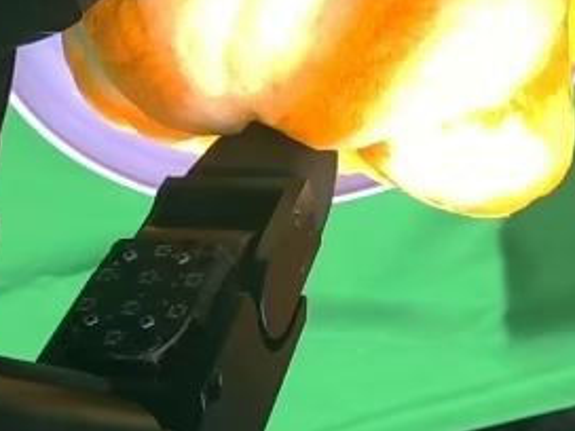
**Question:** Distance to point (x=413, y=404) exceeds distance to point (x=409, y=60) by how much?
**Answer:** Roughly 12.7 in farther from the camera.

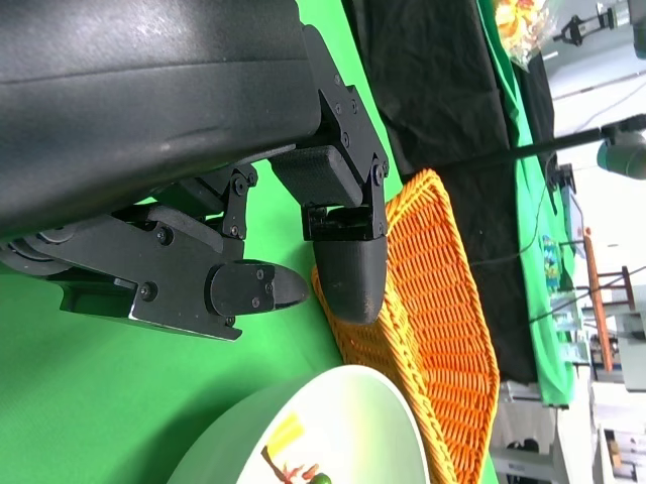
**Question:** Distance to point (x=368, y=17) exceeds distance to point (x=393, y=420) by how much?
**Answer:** Roughly 19.3 in farther from the camera.

